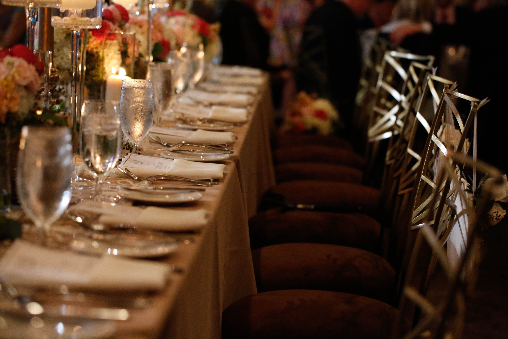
How long is the white folded napkin at pixel (x=146, y=216) in reality?
Answer:
0.24 m
How long is the dinner plate at pixel (x=124, y=246) in reality?
Answer:
0.17 m
How long is the water goblet at pixel (x=45, y=174) in reality?
Answer:
0.18 m
How long is the silver fork at pixel (x=166, y=178) in reality?
Answer:
0.21 m
0.2 m of clearance, enough for the water goblet at pixel (x=45, y=174)? Write 1 for yes and 0 for no.
Answer:
1
I'm trying to tell which is farther from the camera, the white folded napkin at pixel (x=146, y=216) or the silver fork at pixel (x=166, y=178).
Answer:
the silver fork
